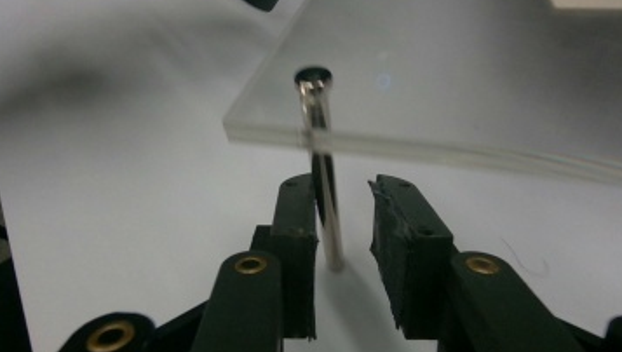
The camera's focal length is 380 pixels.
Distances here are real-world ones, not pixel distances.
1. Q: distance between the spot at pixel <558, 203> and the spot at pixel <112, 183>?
17 centimeters
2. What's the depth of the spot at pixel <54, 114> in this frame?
19 centimeters
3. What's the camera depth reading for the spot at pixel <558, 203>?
13 centimeters
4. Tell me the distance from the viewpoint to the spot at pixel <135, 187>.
16 centimeters
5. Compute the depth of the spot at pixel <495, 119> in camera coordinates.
15 centimeters
